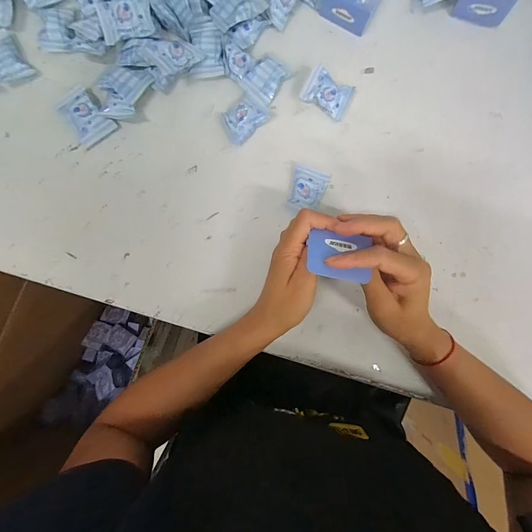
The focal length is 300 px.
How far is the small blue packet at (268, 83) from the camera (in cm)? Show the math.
Edge pixels: (280, 61), (252, 96)
Actual span ≈ 5.3 cm
Span in the image = √((280 - 252)² + (96 - 61)²) = 45 px
Distance from the camera = focal length · actual span / span in the image = 300 · 5.3 / 45 = 35.3 cm
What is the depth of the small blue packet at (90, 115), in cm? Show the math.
Edge pixels: (69, 95), (102, 140)
Actual span ≈ 6.7 cm
Span in the image = √((102 - 69)² + (140 - 95)²) = 56 px
Distance from the camera = focal length · actual span / span in the image = 300 · 6.7 / 56 = 35.9 cm
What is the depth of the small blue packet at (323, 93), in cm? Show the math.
Edge pixels: (306, 80), (349, 105)
Actual span ≈ 5.9 cm
Span in the image = √((349 - 306)² + (105 - 80)²) = 50 px
Distance from the camera = focal length · actual span / span in the image = 300 · 5.9 / 50 = 35.4 cm
